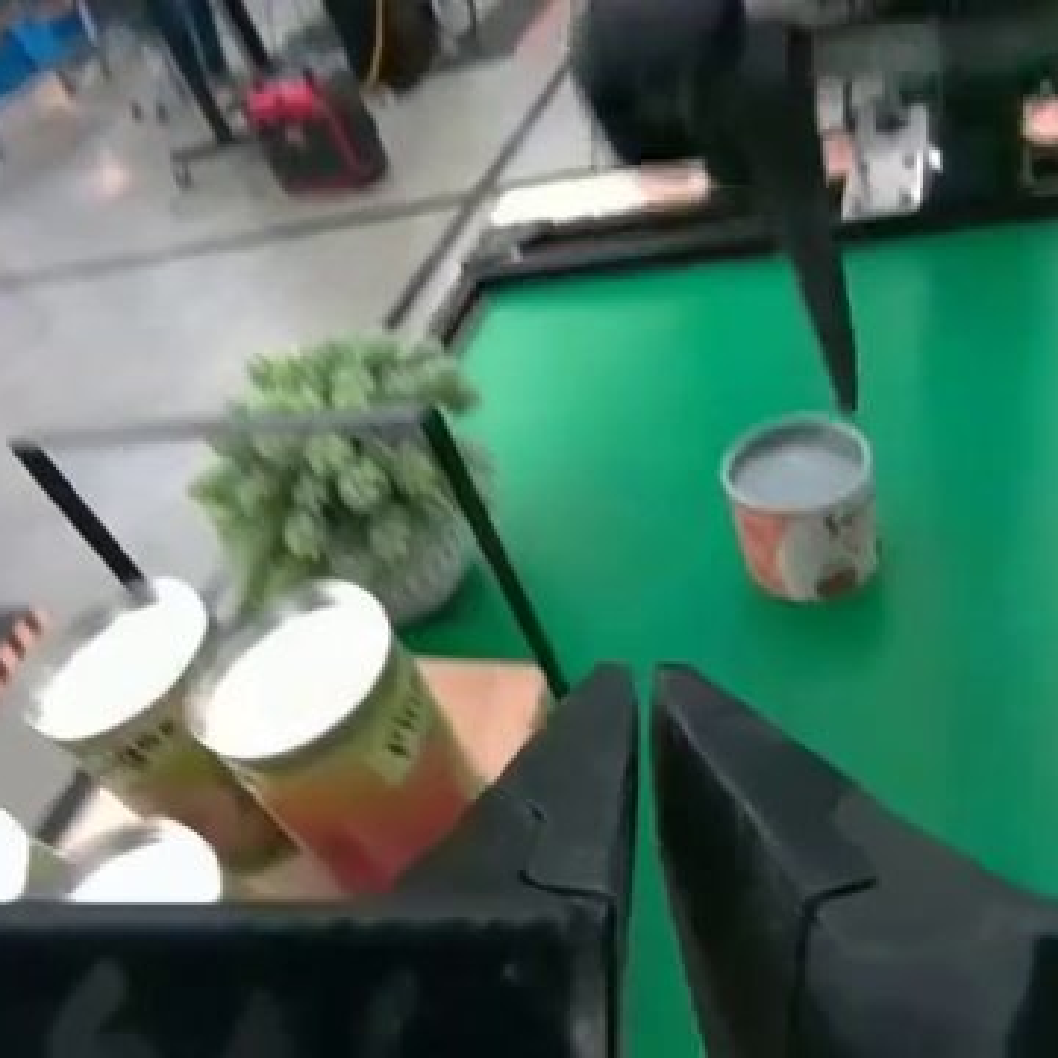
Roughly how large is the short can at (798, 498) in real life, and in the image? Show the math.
Physical span ≈ 8.4 cm
Endpoints: (794, 415), (803, 600)
Apparent span = √((803 - 794)² + (600 - 415)²) = 185 px
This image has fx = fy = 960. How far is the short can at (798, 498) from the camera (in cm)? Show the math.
Depth = focal length × physical span / apparent span = 960 × 8.4 / 185 = 43.6 cm
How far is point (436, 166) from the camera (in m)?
3.59
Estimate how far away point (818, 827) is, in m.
0.07
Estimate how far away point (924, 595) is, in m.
0.41
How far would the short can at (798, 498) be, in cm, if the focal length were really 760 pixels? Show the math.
Depth = focal length × physical span / apparent span = 760 × 8.4 / 185 = 34.5 cm
